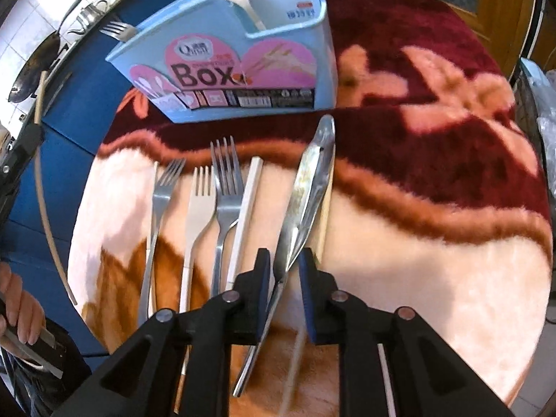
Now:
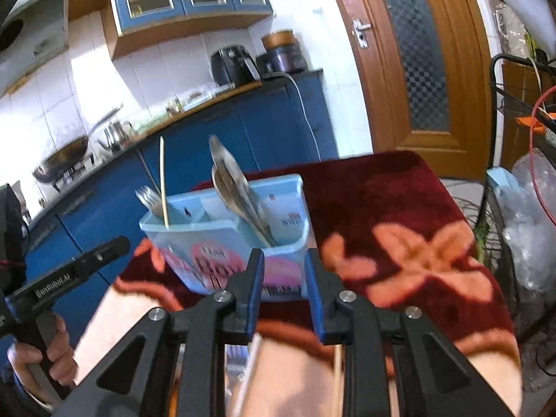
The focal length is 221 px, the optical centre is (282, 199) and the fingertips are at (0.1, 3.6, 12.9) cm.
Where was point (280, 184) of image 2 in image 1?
out of view
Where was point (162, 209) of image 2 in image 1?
[132, 33]
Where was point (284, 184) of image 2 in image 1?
out of view
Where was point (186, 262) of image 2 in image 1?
[163, 77]
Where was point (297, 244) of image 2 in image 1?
[310, 21]
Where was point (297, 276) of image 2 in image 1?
[310, 70]
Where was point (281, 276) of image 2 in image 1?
[287, 69]
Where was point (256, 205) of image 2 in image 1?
out of view
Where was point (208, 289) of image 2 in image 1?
[195, 111]
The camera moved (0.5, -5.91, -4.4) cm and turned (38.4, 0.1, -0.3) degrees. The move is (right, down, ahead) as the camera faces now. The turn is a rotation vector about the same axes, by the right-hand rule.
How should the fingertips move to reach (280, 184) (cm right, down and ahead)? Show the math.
Same point in image 1: out of view, so can't triangulate
Depth ≈ 21.5 cm
Right of the camera = (x - centre x) * depth / focal length = (280 - 282) * 21.5 / 221 = -0.2 cm
Down from the camera = (y - centre y) * depth / focal length = (184 - 199) * 21.5 / 221 = -1.5 cm
From the fingertips = (right, down, depth) - fingertips = (-0.2, -1.5, 21.5) - (0.1, 3.6, 12.9) = (-0.3, -5.1, 8.6) cm
Would closing now pinch that exact spot? no
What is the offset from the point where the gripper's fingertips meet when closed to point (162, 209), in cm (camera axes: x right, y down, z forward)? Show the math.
Same point in image 1: (132, 33)
Lens distortion: too large to triangulate
Depth ≈ 25.8 cm
Right of the camera ≈ -15.7 cm
Down from the camera ≈ 1.4 cm
From the fingertips = (right, down, depth) - fingertips = (-15.7, 1.4, 25.8) - (0.1, 3.6, 12.9) = (-15.8, -2.2, 12.9) cm
Would closing now pinch that exact spot? no
